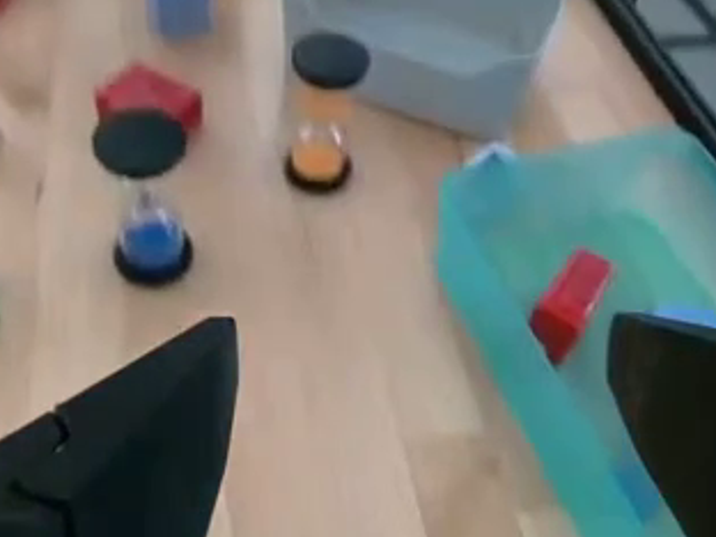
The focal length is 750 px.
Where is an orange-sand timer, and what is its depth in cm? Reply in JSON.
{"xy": [331, 58], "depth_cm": 46.1}
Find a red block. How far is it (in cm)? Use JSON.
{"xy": [138, 88], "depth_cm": 50.6}
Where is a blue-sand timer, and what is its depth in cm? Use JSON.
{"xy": [138, 143], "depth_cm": 37.4}
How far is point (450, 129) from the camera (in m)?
0.560
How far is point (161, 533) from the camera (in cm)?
7.7
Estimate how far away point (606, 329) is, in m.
0.457
